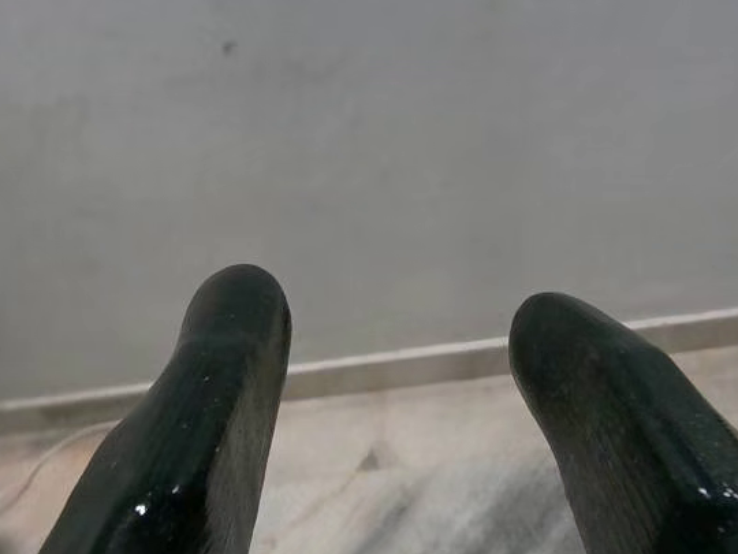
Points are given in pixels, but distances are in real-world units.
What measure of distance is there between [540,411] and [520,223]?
826 mm

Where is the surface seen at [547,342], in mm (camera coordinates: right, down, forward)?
(29, 11, 91)

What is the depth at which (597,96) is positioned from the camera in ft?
2.598

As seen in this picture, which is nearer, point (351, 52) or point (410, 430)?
point (351, 52)

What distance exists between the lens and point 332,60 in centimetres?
76.7

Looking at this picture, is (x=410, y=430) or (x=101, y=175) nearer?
(x=101, y=175)

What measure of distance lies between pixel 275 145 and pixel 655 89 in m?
0.551

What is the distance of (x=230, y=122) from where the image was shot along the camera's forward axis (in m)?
0.799

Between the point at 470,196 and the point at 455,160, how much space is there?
0.063 meters

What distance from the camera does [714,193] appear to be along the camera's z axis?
0.864 m

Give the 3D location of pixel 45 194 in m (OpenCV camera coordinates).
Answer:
(-0.486, -0.123, 0.834)

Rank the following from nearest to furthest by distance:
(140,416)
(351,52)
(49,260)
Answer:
(140,416) < (351,52) < (49,260)

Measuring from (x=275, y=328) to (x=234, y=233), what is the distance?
81.9cm

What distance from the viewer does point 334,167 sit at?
82.8 cm

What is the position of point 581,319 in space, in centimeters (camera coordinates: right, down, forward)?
(3.2, 0.6, 8.4)

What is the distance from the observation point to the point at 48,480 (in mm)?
1039

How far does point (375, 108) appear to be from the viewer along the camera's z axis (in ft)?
2.600

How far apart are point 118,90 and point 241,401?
0.845 m

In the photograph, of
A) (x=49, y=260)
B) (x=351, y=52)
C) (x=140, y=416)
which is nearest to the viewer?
(x=140, y=416)

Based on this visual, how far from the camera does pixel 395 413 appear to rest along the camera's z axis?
3.432ft

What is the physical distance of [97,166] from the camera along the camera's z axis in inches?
32.26
